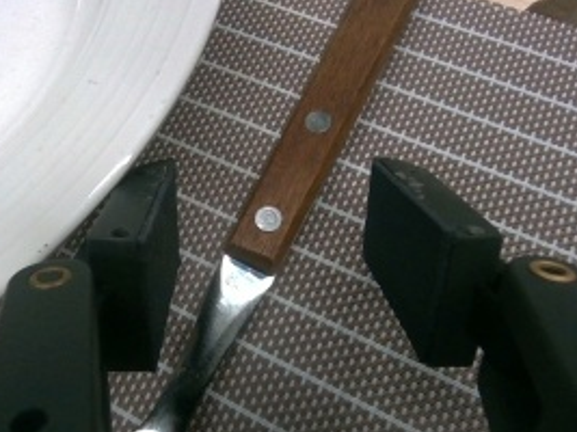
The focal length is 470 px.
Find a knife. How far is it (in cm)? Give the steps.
Position in the image: (374, 18)
Edges: (249, 197), (300, 224)
Apparent size = √((300 − 249)² + (224 − 197)²) = 58 px
Real size ≈ 1.4 cm
Distance from the camera = focal length × real size / apparent size = 470 × 1.4 / 58 = 11.3 cm
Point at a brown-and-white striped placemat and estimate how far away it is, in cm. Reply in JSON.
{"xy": [534, 109], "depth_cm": 12.0}
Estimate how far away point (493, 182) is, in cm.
11.5
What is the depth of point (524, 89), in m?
0.122
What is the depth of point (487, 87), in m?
0.124
